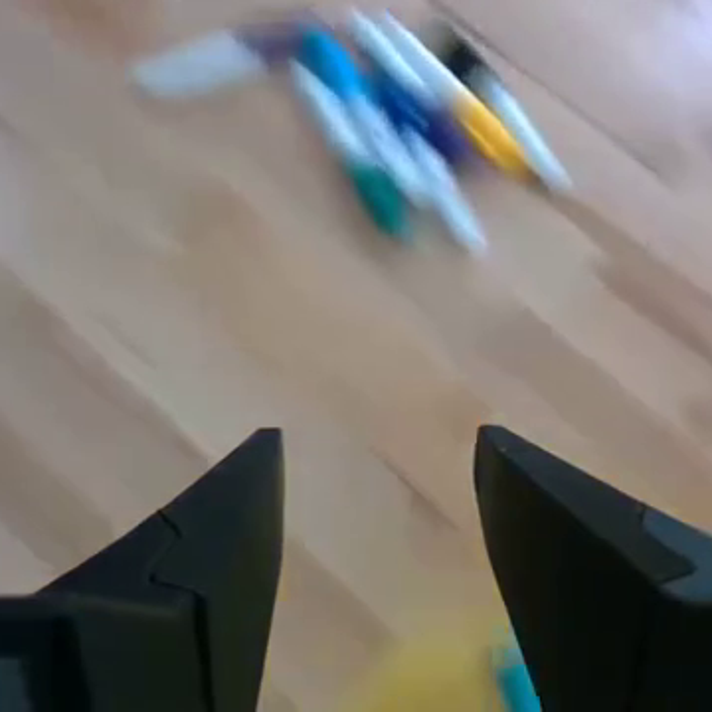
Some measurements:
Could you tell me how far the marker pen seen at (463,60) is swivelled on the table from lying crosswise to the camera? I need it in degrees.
53 deg.
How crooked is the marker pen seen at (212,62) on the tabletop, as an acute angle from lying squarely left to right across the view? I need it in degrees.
19 deg.
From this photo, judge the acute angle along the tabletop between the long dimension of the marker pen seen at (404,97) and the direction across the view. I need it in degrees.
54 deg.
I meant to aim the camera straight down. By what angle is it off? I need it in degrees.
12 deg.
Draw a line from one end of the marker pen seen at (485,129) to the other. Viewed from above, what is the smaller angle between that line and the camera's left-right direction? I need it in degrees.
48 deg.
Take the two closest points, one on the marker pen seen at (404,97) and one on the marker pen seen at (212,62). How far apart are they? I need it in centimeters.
1.6 cm.
